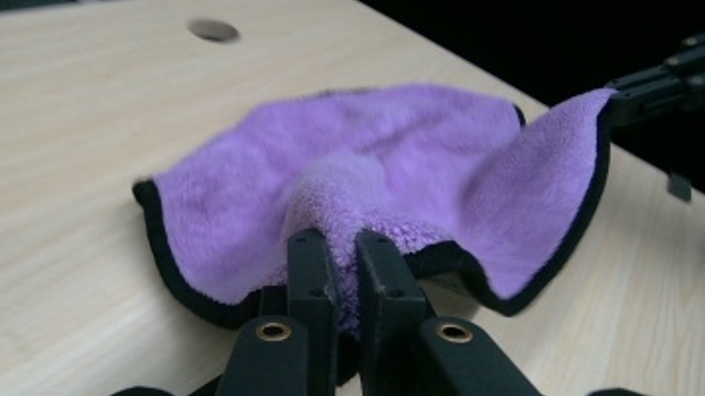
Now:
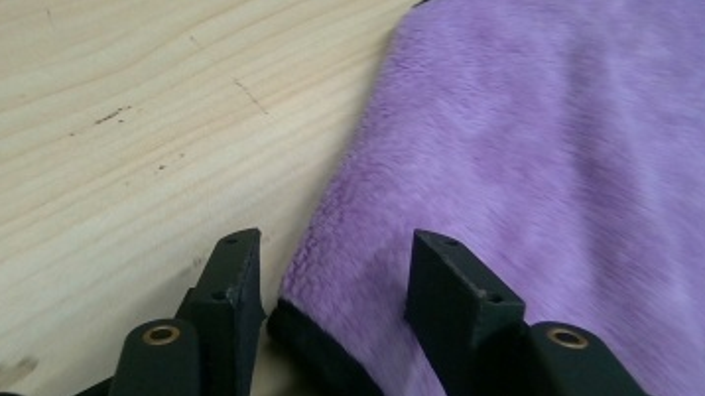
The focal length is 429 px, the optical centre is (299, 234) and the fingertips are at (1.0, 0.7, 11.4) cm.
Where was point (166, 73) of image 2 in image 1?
out of view
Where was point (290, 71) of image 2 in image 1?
[67, 312]
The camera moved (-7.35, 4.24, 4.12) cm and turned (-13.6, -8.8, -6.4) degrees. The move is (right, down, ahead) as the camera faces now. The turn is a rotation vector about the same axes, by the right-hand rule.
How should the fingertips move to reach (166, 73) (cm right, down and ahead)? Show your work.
In image 1: out of view, so can't triangulate
Depth by eye ≈ 16.2 cm
Right of the camera = (x − centre x) × depth ÷ focal length = (166 − 299) × 16.2 ÷ 429 = -5.0 cm
Down from the camera = (y − centre y) × depth ÷ focal length = (73 − 234) × 16.2 ÷ 429 = -6.1 cm
From the fingertips = (right, down, depth) − fingertips = (-5.0, -6.1, 16.2) − (1.0, 0.7, 11.4) = (-6.0, -6.8, 4.8) cm
Is that point where the fingertips would close? no
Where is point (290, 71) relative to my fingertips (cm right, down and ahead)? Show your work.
In image 1: (67, 312)
Lens distortion: small
With the camera's turn undone = (67, 312) rotated by (13.6, 8.8, 6.4) degrees = (147, 187)
Shift in x = 147 − 290 = -143 px
Pixels from centre = 147 − 299 = -152 px
Depth = (focal length × move right − pixels from centre × move ahead) ÷ shift = (429 × (-7.35) − (-152) × 4.12) ÷ (-143) = (-3153.15 − (-626.24)) ÷ (-143) = -2526.91 ÷ (-143) = 17.7 cm
Right of the camera = (x − centre x) × depth ÷ focal length = (290 − 299) × 17.7 ÷ 429 = -0.4 cm
Down from the camera = (y − centre y) × depth ÷ focal length = (71 − 234) × 17.7 ÷ 429 = -6.7 cm
From the fingertips = (right, down, depth) − fingertips = (-0.4, -6.7, 17.7) − (1.0, 0.7, 11.4) = (-1.4, -7.4, 6.3) cm
Is that point where the fingertips would close? no
